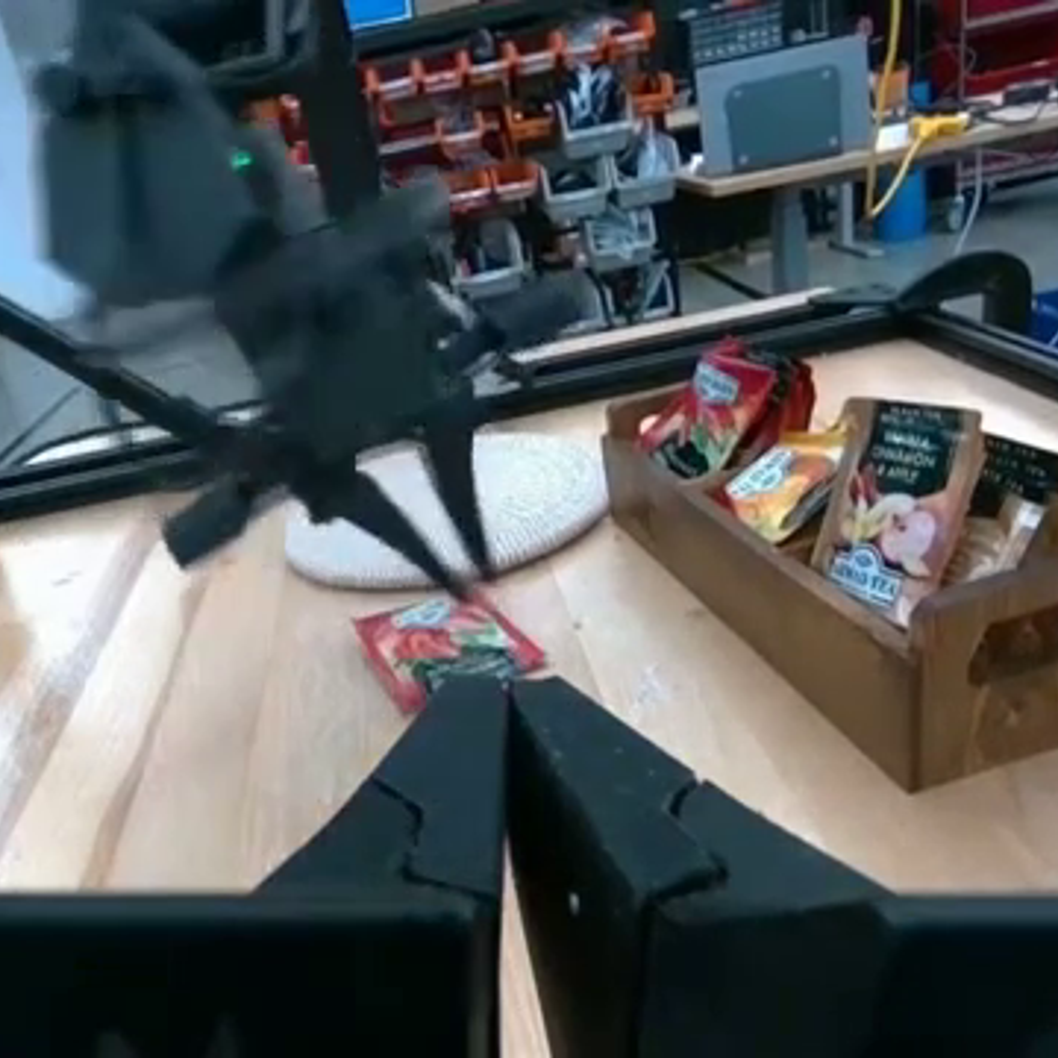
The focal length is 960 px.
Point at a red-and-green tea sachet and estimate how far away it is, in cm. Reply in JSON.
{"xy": [448, 645], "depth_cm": 42.1}
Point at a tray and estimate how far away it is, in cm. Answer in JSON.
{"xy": [868, 662], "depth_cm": 30.4}
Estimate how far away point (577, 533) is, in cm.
51.2
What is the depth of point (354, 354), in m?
0.297
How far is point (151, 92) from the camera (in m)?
0.266
